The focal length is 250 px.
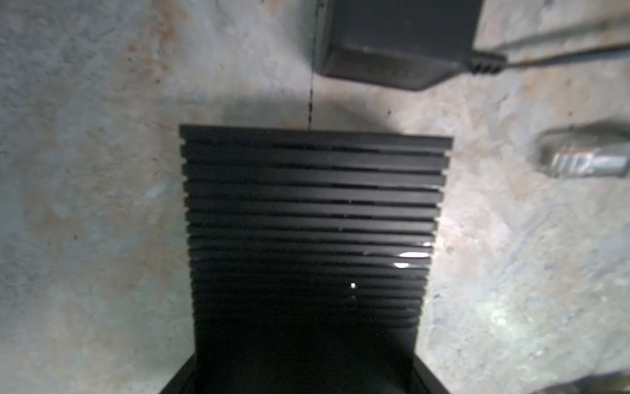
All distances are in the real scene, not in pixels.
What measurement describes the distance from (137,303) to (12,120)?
7.1 cm

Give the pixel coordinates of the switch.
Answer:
(402, 33)

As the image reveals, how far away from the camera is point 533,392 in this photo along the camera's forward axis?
0.112 meters

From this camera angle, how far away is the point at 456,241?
0.097m

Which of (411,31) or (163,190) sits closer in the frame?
(411,31)

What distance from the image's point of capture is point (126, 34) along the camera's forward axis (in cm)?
7.5

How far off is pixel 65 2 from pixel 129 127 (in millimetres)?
37

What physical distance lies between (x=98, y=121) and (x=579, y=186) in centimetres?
17.1

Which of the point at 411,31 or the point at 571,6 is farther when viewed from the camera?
the point at 571,6

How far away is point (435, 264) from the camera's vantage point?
0.098 metres

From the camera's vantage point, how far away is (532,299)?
0.342 feet

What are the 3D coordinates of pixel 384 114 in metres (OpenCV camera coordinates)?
(0.023, -0.026, 0.087)

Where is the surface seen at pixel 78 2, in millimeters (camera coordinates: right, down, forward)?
(-72, -55, 73)

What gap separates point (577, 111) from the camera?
0.303ft

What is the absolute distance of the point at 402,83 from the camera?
7.9cm

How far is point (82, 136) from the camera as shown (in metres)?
0.078

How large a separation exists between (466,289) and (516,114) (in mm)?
62
